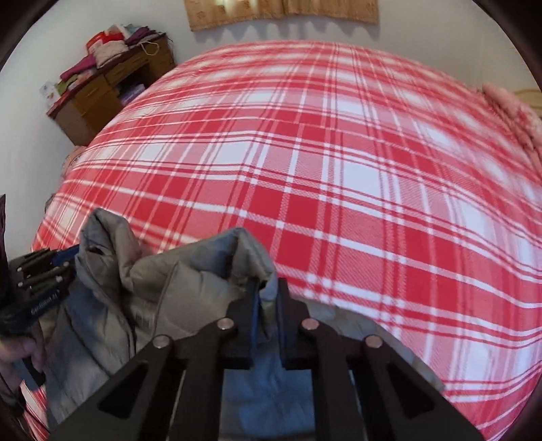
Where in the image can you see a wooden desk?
(101, 91)

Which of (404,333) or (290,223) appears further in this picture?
(290,223)

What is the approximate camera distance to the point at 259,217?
19.1 cm

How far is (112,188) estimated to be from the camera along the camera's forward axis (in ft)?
0.832

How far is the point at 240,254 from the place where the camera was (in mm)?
129

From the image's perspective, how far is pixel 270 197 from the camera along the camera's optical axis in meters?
0.201

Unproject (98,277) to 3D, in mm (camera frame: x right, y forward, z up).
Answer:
(-150, 139, -42)

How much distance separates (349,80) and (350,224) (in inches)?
13.98

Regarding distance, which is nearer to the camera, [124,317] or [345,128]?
[124,317]

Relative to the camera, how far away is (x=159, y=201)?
220mm

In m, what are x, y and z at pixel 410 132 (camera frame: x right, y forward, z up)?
(0.212, 0.229, 0.145)

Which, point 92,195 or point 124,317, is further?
point 92,195

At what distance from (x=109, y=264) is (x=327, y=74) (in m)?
0.501

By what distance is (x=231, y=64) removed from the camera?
18.26 inches

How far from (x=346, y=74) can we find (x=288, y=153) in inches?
12.76

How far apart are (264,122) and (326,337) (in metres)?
0.278

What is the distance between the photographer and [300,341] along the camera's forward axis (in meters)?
0.073

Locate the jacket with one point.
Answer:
(190, 281)

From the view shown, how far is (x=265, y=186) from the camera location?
20.9 cm
